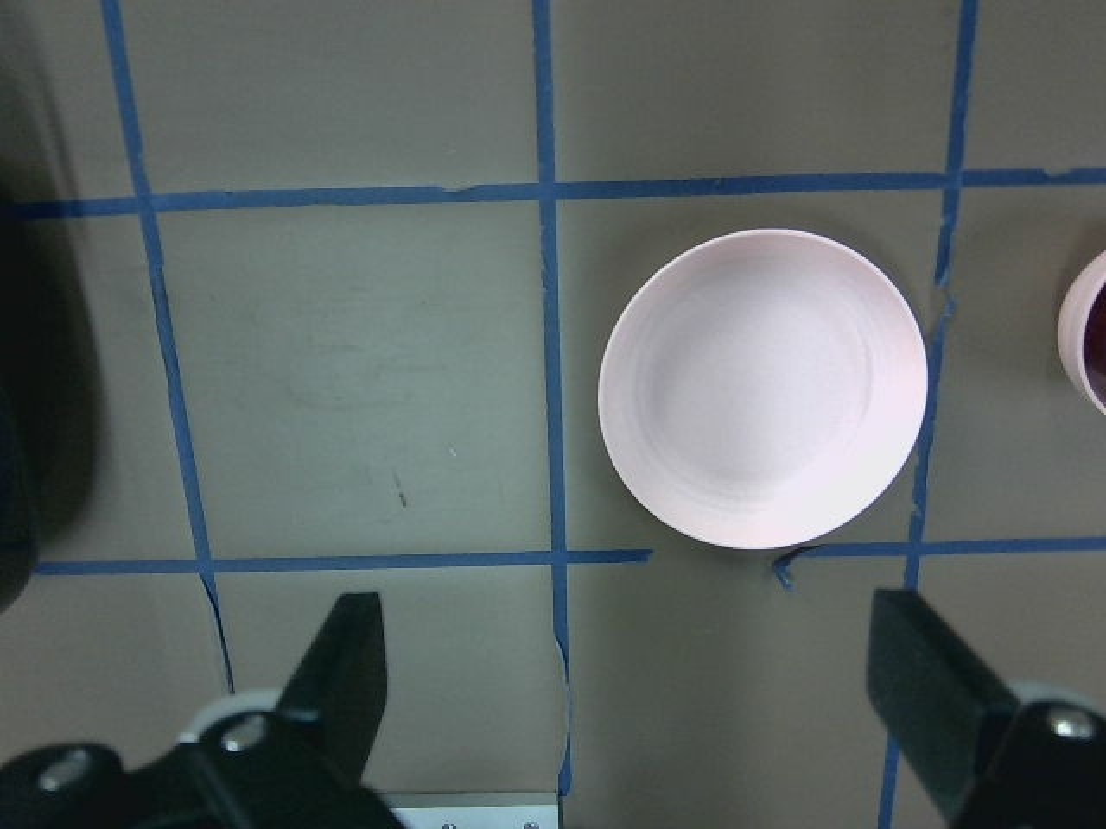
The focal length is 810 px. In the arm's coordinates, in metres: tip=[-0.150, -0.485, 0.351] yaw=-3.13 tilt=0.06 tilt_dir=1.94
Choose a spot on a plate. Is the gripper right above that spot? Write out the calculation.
Plate: pixel (761, 389)
Going straight down, the gripper lands at: (586, 328)
Gap right in the picture ~ 0.108 m
Gap up in the picture ~ -0.040 m
Picture right, in the arm's axes = (cos(yaw), sin(yaw)) = (cos(-3.13), sin(-3.13)) = (-1.000, -0.012)
Picture up, in the arm's axes = (-sin(yaw), cos(yaw)) = (0.012, -1.000)
Move = gap right * picture right + gap up * picture up = 0.108 * (-1.000, -0.012) + (-0.040) * (0.012, -1.000) = (-0.108, 0.039) m
New position = tip + move = (-0.150, -0.485) + (-0.108, 0.039) = (-0.258, -0.446) m
Distance to move = sqrt((-0.108)**2 + 0.039**2) = 0.115 m
Lined up (within 0.02 m)? 0.115 >= 0.02, so no
